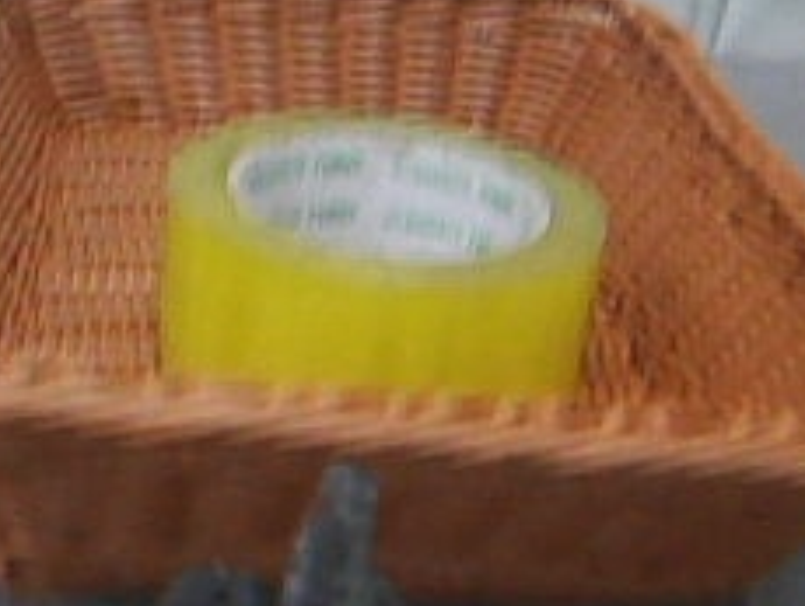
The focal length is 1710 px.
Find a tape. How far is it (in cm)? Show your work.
Position in the image: (390, 299)
Edges: (165, 242), (595, 265)
Size in pixels = √((595 - 165)² + (265 - 242)²) = 431 px
Physical size ≈ 10.3 cm
Depth = focal length × physical size / size in pixels = 1710 × 10.3 / 431 = 40.9 cm
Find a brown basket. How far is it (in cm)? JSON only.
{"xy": [771, 387], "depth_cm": 42.2}
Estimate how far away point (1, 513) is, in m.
0.345
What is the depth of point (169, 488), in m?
0.335
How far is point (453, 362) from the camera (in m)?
0.389
